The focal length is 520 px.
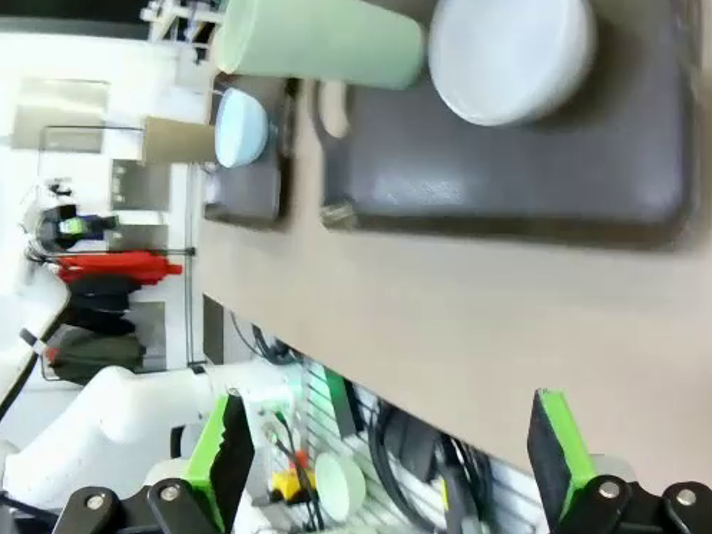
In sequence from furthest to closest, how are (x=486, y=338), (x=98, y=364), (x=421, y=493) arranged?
(x=98, y=364)
(x=421, y=493)
(x=486, y=338)

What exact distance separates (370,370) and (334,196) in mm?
184

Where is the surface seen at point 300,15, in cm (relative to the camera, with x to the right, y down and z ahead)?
(-4.3, -18.6, 35.3)

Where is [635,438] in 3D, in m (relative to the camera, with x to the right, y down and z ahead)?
(0.161, 0.101, 0.262)

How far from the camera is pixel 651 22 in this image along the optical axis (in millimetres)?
242

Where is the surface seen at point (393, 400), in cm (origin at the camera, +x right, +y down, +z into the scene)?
(3.4, 12.5, 47.8)

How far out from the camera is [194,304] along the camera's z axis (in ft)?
14.941

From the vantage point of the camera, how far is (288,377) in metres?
1.012

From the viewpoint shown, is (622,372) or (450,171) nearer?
(622,372)

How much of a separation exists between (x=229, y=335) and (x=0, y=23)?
11.362 feet

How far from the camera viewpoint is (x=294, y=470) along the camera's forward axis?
0.941 m

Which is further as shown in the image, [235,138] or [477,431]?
[235,138]

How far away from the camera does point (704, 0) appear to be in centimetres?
21.2

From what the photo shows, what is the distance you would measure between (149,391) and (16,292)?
34.0 centimetres

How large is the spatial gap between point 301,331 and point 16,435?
16.248 feet

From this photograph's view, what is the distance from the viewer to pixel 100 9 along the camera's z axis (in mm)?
3836

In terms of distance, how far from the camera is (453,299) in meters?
0.403

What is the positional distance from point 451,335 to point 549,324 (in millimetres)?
100

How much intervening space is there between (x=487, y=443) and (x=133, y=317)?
448.4 cm

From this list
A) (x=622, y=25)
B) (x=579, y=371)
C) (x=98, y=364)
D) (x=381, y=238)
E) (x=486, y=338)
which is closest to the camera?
(x=622, y=25)

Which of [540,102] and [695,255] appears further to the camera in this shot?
[540,102]

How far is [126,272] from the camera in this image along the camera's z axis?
160.90 inches

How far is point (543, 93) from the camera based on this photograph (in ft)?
0.866
